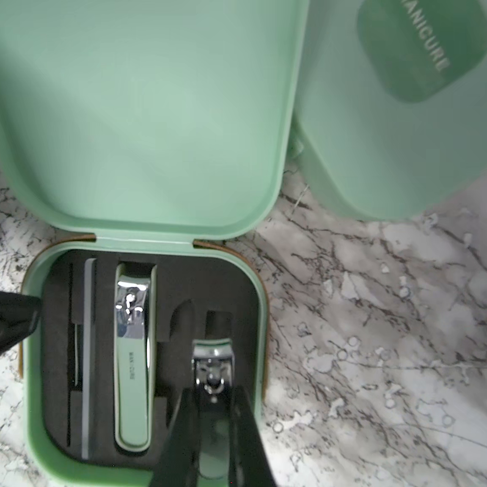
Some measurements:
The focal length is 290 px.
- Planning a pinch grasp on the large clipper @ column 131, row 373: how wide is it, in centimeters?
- Maybe 1.8cm.
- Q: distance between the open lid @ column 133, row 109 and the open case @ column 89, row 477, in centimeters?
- ~15.1cm
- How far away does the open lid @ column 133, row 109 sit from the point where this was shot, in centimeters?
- About 9.1cm.
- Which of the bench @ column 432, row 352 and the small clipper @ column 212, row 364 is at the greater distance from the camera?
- The bench is the farther one.
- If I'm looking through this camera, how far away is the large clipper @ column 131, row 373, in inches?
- 5.1in or so.
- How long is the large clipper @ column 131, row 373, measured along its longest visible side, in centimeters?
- 8.2cm.
